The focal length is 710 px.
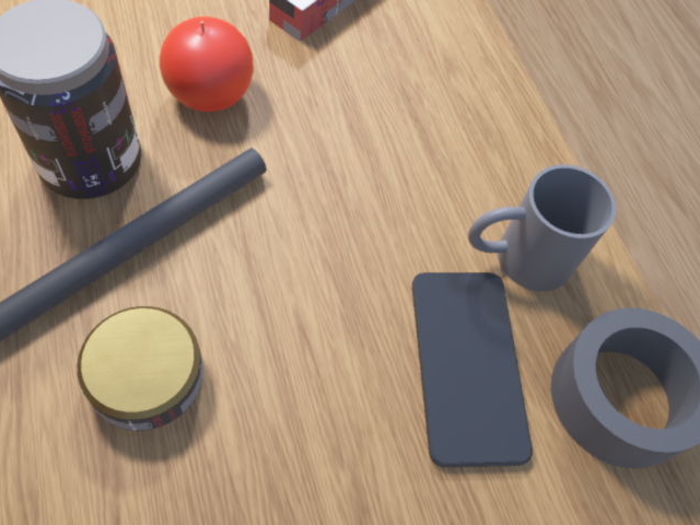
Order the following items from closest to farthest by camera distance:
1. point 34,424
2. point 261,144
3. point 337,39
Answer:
point 34,424
point 261,144
point 337,39

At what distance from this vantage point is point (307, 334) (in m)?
0.55

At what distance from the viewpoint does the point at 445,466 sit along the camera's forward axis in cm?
50.7

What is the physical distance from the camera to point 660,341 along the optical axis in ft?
1.75

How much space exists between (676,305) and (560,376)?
0.91 meters

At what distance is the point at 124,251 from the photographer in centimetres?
54.9

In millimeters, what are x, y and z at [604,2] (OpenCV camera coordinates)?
(609, -623, 1714)

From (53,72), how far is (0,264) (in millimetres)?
171

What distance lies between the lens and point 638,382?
0.56 m

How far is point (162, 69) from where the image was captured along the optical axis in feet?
1.99

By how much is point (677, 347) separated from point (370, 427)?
9.18 inches

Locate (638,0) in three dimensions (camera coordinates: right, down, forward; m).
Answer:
(0.696, -0.633, 1.728)

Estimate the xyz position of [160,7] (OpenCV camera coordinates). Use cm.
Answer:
(-19.1, -25.7, 71.0)

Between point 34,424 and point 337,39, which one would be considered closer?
point 34,424

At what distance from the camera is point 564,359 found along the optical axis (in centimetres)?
53.2

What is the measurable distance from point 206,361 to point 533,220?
0.27 m

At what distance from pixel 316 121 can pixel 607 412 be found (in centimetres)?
35.3

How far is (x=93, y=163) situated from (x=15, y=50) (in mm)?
101

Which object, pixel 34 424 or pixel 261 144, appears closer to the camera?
pixel 34 424

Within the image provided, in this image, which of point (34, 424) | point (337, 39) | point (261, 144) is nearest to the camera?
point (34, 424)

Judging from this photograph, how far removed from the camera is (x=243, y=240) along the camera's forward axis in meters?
0.59

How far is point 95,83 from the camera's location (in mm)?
496
